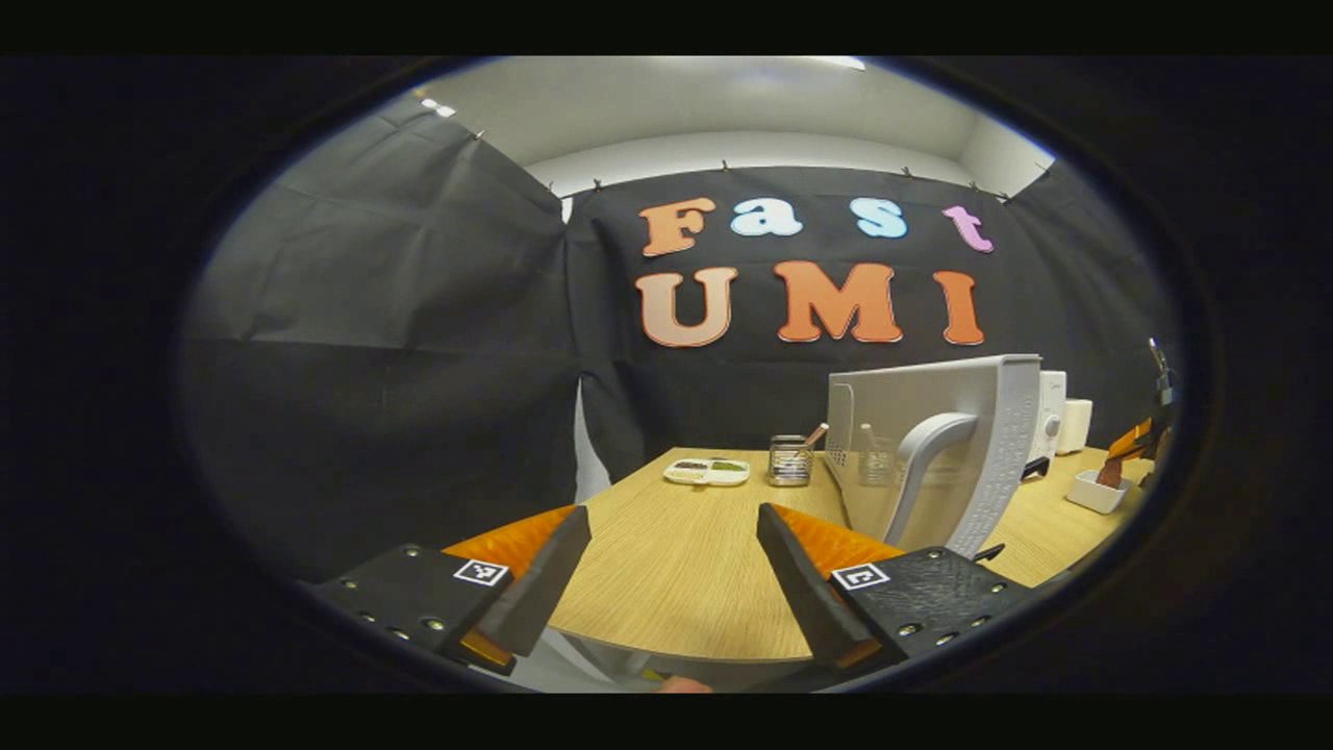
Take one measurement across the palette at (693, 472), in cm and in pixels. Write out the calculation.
Actual span: about 17.2 cm
Edge pixels: (663, 472), (749, 472)
Span in the image = 749 - 663 = 86 px
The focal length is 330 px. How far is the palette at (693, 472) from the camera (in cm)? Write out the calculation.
Distance from the camera = focal length * actual span / span in the image = 330 * 17.2 / 86 = 66.0 cm
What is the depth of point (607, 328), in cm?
115.8
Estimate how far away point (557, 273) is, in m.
1.118
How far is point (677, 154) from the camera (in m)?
1.251
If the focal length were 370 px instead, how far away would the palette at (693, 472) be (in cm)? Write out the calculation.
Distance from the camera = focal length * actual span / span in the image = 370 * 17.2 / 86 = 74.0 cm
